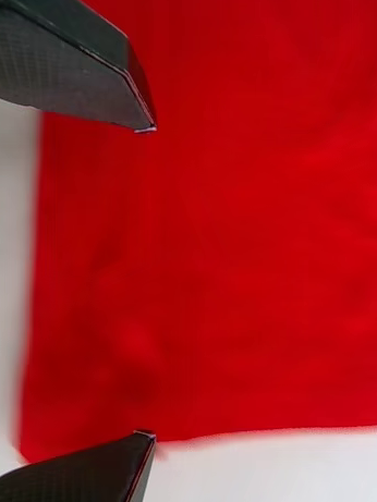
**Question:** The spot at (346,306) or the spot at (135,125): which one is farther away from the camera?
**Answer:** spot at (346,306)

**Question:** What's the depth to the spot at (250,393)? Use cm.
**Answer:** 16.3

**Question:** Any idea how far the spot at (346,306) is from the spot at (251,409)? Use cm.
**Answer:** 6.4

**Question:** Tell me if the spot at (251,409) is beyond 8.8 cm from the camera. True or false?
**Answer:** True.

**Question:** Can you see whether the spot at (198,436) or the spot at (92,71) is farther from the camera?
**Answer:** spot at (198,436)

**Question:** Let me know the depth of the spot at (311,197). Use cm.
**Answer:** 19.1

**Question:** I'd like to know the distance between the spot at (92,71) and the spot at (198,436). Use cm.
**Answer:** 12.8

